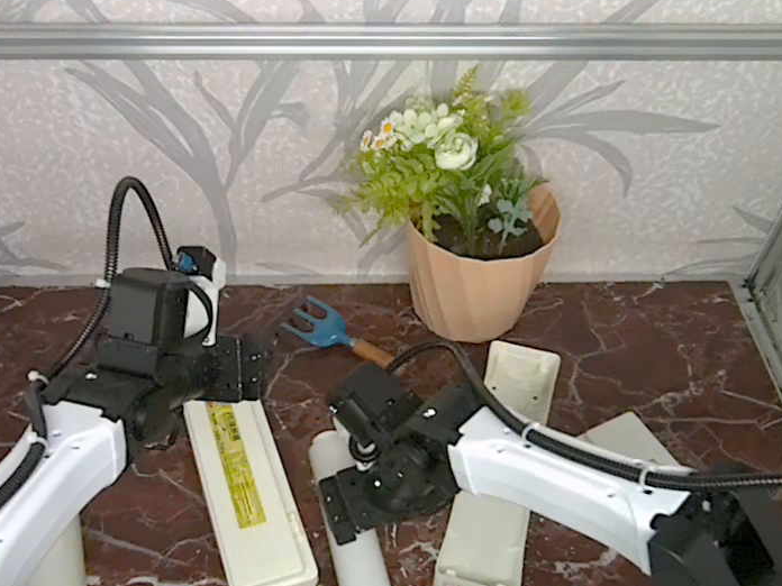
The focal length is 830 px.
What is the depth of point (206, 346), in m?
0.773
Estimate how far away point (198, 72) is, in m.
1.016
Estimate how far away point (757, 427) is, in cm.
106.8
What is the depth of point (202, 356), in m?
0.777
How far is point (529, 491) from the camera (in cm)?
60.4
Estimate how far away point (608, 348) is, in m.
1.154
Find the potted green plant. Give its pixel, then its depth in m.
(451, 171), 0.933 m
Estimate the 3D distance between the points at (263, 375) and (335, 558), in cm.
24.9
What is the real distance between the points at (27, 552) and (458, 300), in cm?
68.5
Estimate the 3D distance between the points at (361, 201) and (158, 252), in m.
0.371
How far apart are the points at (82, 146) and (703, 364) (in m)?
0.890
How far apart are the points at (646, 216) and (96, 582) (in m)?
0.894
